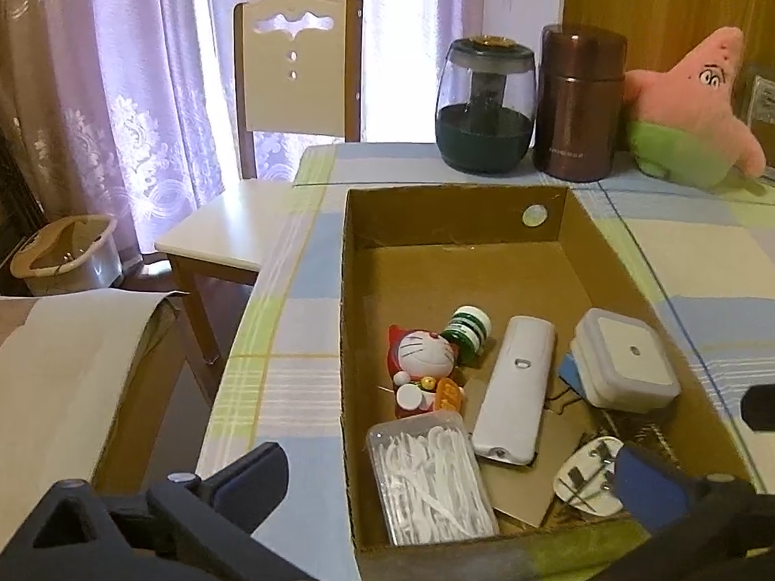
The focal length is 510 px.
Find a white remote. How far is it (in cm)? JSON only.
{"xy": [515, 389], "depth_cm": 33.4}
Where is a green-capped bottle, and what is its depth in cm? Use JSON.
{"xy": [470, 327], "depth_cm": 36.6}
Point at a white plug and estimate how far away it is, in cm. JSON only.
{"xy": [587, 478], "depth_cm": 28.4}
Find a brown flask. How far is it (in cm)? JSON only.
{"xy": [580, 101], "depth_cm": 56.4}
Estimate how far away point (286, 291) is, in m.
0.434
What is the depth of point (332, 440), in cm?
32.1
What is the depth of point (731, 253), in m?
0.517
